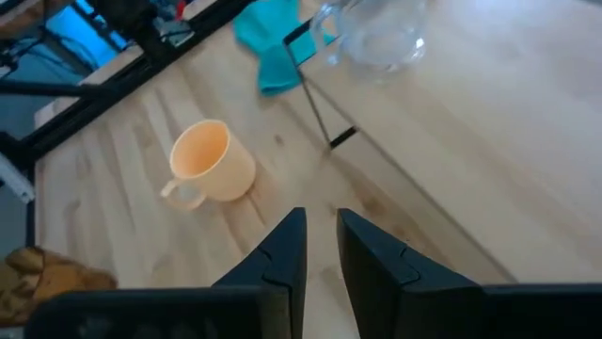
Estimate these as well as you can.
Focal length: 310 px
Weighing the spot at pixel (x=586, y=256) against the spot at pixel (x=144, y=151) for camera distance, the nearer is the spot at pixel (x=586, y=256).
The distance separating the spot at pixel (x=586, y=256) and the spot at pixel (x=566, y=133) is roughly 7.8 cm.
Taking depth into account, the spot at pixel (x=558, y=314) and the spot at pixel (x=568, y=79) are 24.2 cm apart.
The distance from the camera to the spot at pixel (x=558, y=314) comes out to 3.6 cm.
